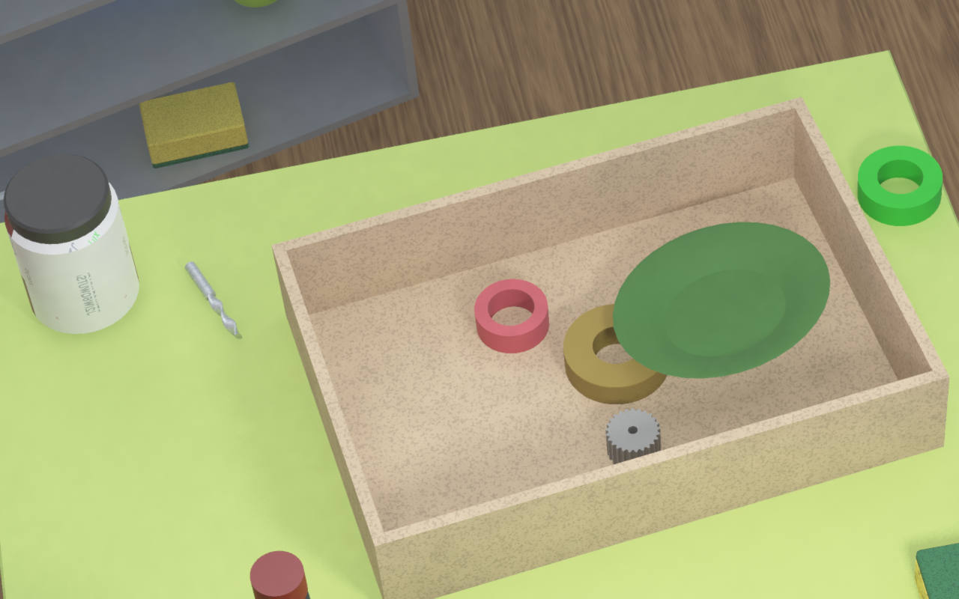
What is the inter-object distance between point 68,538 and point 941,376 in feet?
1.891

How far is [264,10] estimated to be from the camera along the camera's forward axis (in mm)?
2989

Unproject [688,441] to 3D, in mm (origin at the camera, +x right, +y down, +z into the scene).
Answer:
(138, 94, 1885)

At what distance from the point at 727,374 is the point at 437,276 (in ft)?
0.801

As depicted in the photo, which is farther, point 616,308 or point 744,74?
point 744,74

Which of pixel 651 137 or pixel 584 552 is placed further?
pixel 651 137

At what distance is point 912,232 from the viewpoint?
78.25 inches

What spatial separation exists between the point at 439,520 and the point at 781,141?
15.92 inches

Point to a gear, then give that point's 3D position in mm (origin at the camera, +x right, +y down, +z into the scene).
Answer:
(631, 436), at (99, 89, 1865)

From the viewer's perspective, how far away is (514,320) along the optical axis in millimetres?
1961

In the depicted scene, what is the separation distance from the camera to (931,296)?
1.951m

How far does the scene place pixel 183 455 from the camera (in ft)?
6.279

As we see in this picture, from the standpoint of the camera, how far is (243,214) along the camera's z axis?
80.55 inches

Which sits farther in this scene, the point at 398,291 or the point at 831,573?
the point at 398,291

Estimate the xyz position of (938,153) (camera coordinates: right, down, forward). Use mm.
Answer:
(481, -154, 3002)

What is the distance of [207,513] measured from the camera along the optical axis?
6.175 ft

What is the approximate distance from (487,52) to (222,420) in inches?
50.31

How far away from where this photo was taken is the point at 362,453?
1900 millimetres
